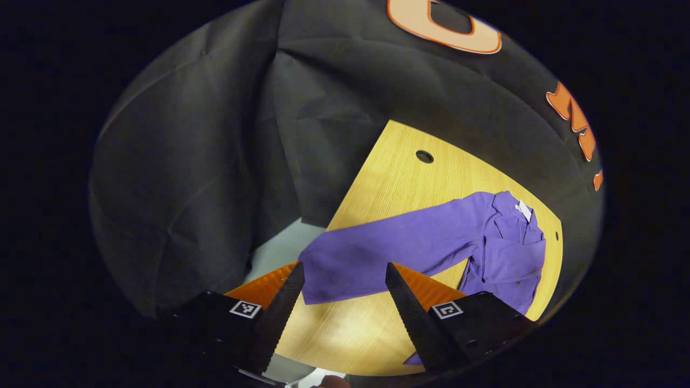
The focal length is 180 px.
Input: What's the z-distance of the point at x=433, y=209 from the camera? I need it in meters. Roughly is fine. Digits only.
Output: 0.25
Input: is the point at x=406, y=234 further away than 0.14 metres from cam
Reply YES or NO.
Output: YES
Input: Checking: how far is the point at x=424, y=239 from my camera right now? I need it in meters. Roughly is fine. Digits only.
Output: 0.22
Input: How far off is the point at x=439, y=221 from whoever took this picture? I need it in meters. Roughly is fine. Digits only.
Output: 0.24
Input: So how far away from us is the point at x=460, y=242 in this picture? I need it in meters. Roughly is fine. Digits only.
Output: 0.22
